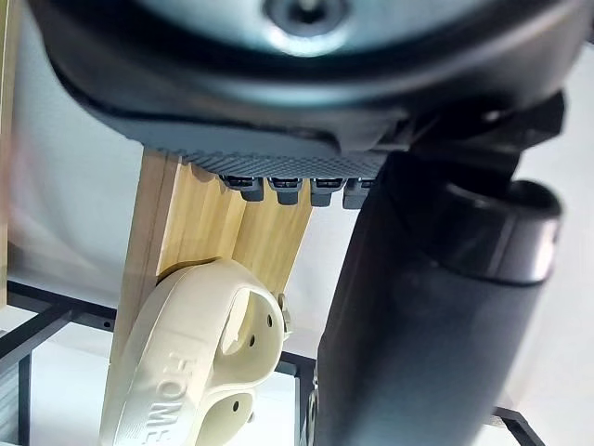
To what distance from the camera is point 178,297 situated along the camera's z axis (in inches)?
5.38

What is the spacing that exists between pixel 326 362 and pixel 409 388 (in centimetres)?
2.5

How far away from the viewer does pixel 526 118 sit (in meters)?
0.053

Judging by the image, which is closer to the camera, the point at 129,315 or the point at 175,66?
the point at 175,66

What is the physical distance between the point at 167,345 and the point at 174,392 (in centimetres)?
2.1

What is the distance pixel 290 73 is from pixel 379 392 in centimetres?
6.0

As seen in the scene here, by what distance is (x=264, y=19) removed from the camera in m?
0.041

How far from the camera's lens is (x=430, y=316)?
0.147 ft

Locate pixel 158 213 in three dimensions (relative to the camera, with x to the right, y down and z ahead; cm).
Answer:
(-6.9, -1.1, 12.8)

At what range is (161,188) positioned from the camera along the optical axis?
0.408ft

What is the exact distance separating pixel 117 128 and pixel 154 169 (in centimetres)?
6.4

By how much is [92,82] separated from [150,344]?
10.8 centimetres

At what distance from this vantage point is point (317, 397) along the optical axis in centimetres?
7.5

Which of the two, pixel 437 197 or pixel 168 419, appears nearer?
pixel 437 197

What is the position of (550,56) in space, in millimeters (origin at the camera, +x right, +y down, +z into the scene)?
(42, -31, 46)

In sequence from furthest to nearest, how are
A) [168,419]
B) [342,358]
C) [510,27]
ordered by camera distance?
[168,419], [342,358], [510,27]

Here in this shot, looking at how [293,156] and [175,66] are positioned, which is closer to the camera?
[175,66]

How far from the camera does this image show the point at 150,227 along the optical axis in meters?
0.134

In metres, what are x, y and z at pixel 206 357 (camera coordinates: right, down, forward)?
(-0.048, 0.057, 0.132)

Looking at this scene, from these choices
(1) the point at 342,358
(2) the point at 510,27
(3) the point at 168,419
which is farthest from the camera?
(3) the point at 168,419

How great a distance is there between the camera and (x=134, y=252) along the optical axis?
5.82 inches

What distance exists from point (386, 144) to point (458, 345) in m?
0.042

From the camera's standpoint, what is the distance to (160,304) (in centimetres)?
13.2
